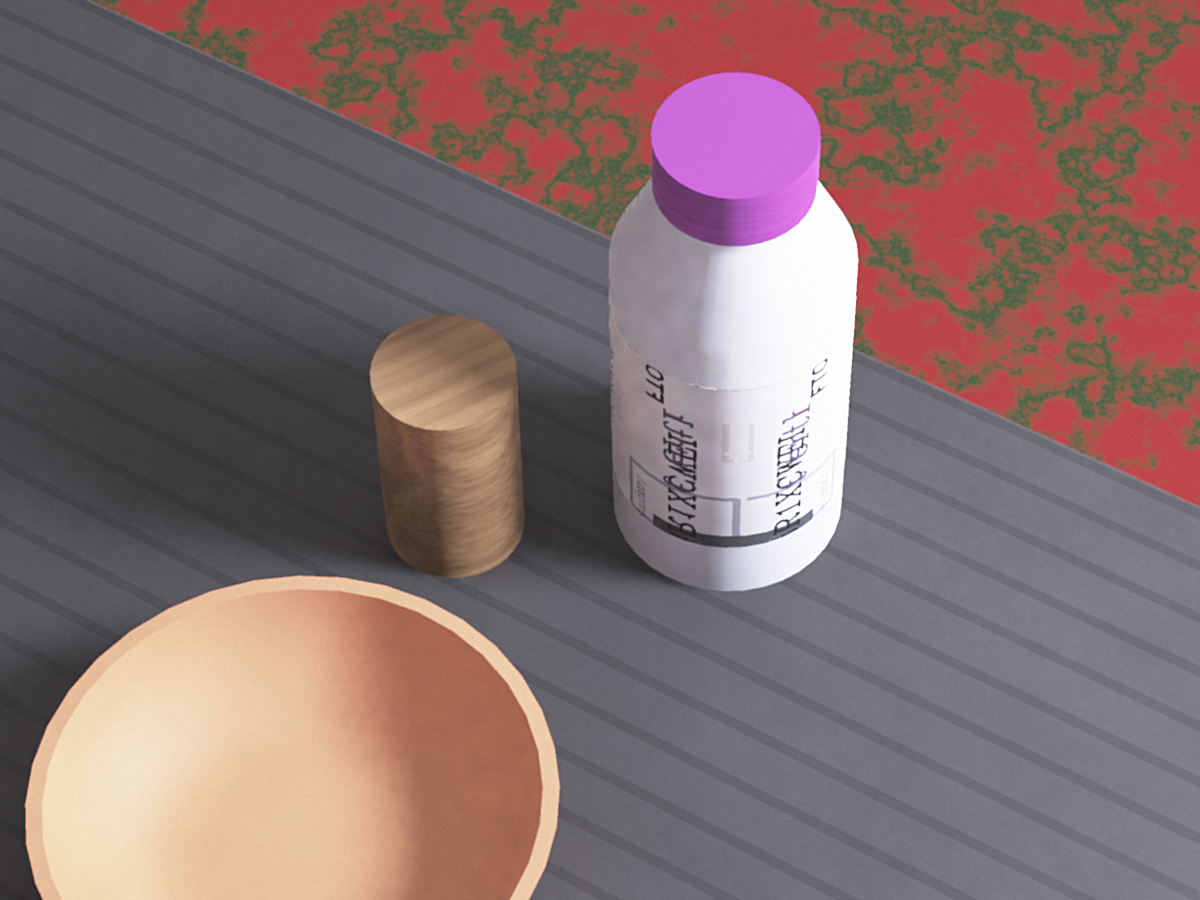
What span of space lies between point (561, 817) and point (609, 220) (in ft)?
3.995

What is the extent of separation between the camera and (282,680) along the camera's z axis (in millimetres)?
679

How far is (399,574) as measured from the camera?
0.706 meters

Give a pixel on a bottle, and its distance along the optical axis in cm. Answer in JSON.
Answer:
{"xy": [731, 340], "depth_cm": 64.0}

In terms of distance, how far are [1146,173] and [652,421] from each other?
1.262m

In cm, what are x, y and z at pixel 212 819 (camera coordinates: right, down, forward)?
(-7.3, 7.0, 66.8)

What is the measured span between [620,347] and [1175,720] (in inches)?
5.14

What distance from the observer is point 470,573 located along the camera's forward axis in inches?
27.73

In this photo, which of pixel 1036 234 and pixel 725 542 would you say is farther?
pixel 1036 234

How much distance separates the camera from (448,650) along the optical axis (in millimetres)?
669

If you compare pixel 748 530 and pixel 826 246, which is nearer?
pixel 826 246

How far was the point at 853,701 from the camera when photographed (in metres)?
0.686

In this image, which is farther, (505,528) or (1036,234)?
(1036,234)

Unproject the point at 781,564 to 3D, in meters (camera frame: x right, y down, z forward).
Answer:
(0.036, 0.023, 0.699)

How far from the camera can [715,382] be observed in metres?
0.649

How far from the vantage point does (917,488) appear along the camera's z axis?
2.350 ft

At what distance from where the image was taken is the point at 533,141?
1.908 m

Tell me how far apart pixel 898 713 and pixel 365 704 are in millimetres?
103
